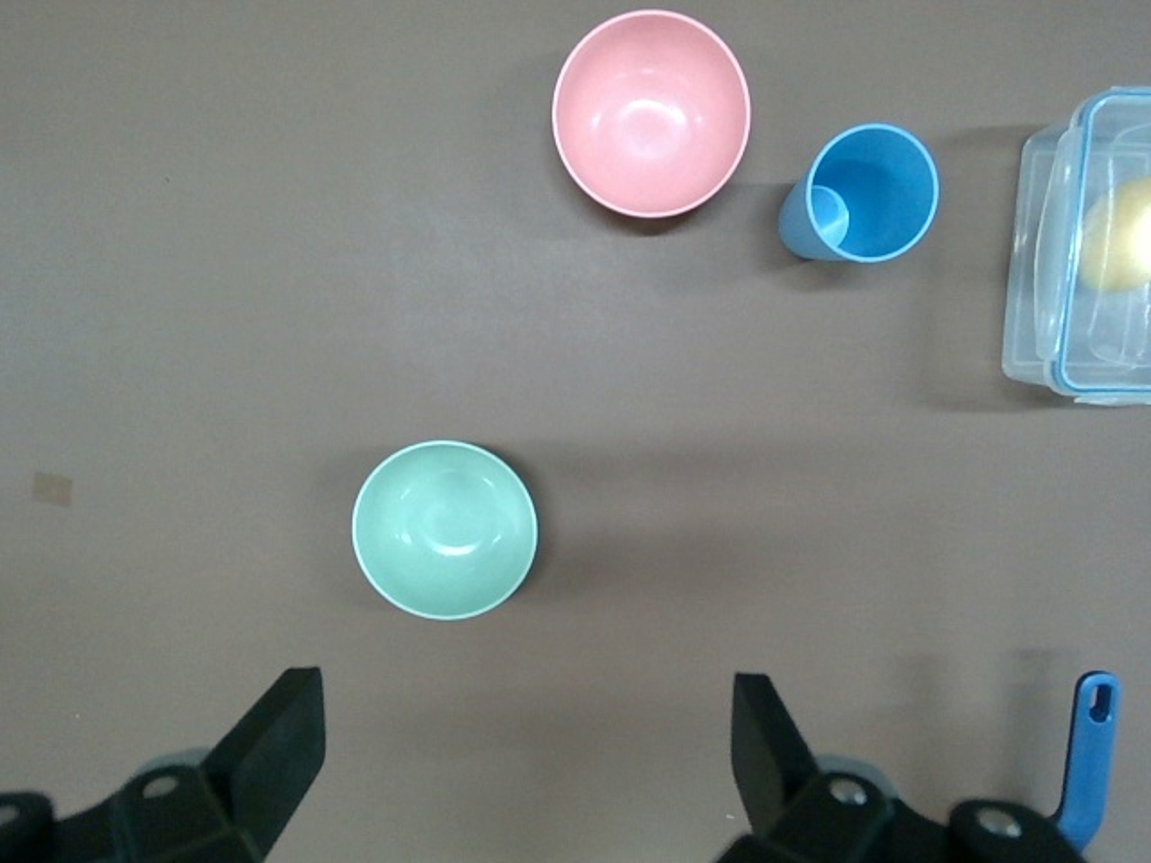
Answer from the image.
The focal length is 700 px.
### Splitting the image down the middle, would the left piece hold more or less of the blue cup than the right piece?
less

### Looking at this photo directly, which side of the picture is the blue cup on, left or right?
right

